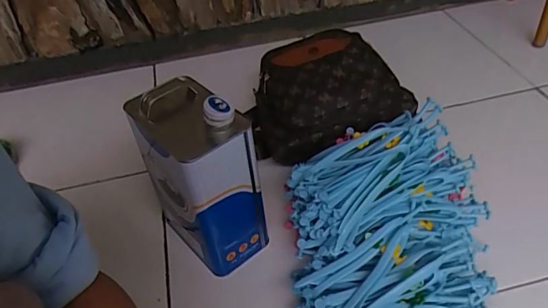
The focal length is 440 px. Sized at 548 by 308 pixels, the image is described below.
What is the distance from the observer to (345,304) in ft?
1.734

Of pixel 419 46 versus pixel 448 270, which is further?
pixel 419 46

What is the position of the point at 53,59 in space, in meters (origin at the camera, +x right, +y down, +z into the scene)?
(-0.505, -0.217, 1.014)

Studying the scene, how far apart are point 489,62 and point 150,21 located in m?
0.805

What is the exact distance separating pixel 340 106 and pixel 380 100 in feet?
0.215

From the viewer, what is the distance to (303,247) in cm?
59.8

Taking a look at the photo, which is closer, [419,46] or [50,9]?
[50,9]

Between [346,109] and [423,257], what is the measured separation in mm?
273

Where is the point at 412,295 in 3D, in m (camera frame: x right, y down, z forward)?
(0.162, 0.166, 0.517)

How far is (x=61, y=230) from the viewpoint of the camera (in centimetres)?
28.7

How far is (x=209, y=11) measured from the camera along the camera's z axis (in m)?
1.032

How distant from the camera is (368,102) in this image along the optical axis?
71.6cm

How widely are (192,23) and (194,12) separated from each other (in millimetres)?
25

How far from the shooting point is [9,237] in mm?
250

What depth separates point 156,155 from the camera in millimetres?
561

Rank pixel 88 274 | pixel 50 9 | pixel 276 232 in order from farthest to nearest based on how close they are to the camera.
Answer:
pixel 50 9 > pixel 276 232 > pixel 88 274

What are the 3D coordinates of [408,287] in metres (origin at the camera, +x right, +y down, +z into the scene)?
(0.159, 0.157, 0.521)

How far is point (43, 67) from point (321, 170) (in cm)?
75.6

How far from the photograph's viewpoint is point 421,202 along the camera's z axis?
0.572 metres

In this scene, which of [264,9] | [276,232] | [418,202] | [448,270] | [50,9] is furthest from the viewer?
[264,9]

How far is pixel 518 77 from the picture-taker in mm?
1001

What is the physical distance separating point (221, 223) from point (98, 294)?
29.0 centimetres
